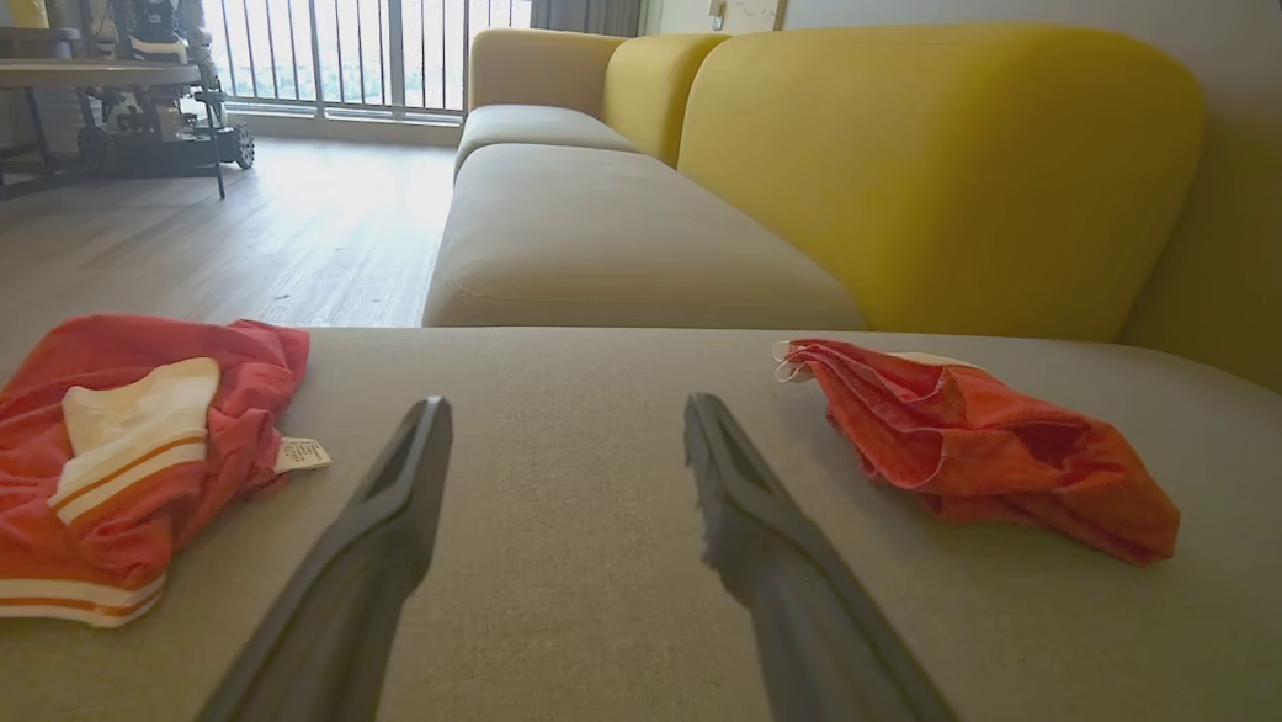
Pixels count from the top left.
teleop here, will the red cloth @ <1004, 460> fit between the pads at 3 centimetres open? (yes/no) No
